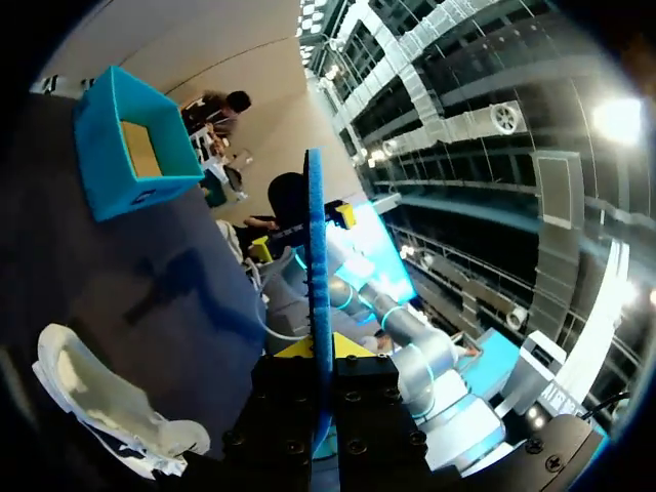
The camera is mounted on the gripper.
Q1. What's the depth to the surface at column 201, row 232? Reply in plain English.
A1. That's 2.3 ft.

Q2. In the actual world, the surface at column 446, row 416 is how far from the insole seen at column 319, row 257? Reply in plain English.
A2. Approximately 2.2 ft.

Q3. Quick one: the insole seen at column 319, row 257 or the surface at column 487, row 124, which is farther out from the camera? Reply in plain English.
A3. The farther one is the surface at column 487, row 124.

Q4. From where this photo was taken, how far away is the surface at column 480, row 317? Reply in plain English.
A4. I'd say 15.0 ft.

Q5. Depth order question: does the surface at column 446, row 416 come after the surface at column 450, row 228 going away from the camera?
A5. no

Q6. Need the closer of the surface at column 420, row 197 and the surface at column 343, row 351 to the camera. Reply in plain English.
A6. The closer one is the surface at column 343, row 351.

